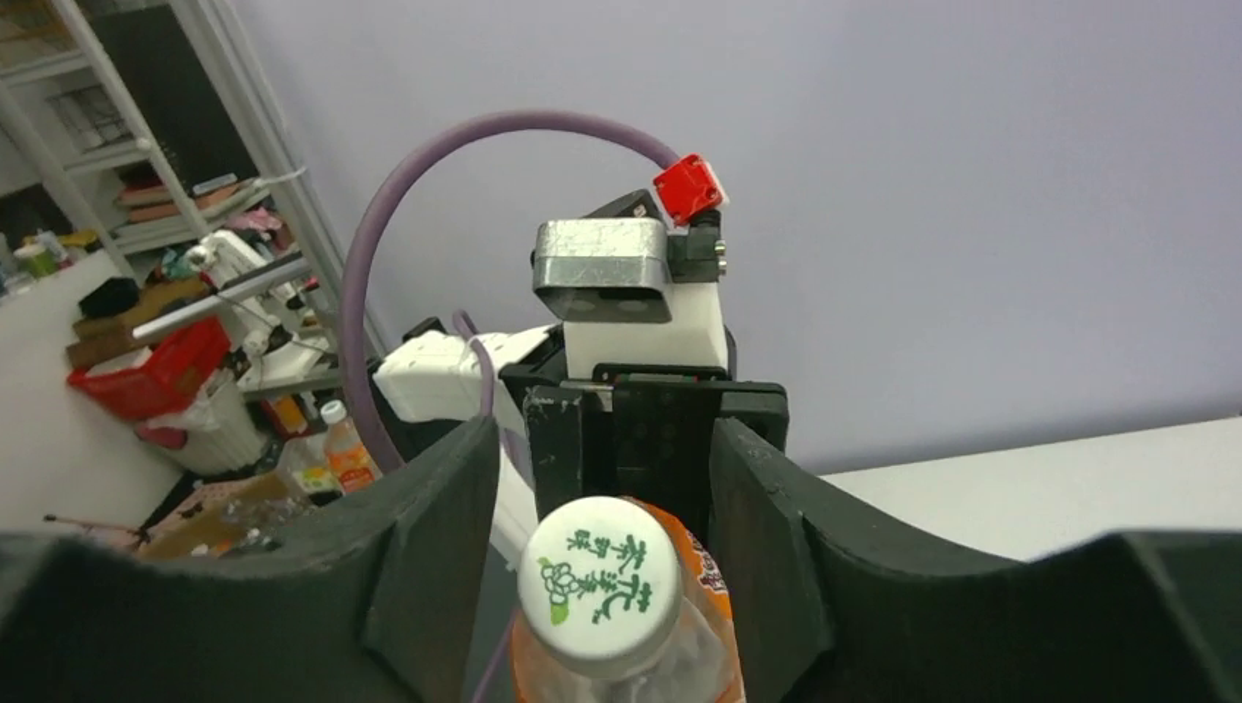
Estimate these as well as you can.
> How much is the width of the cap near (596, 564)? (Unit: cm) No need to be exact.
3 centimeters.
> Report the depth value at the cap near (596, 564). (Unit: cm) No need to be exact.
12 centimeters.
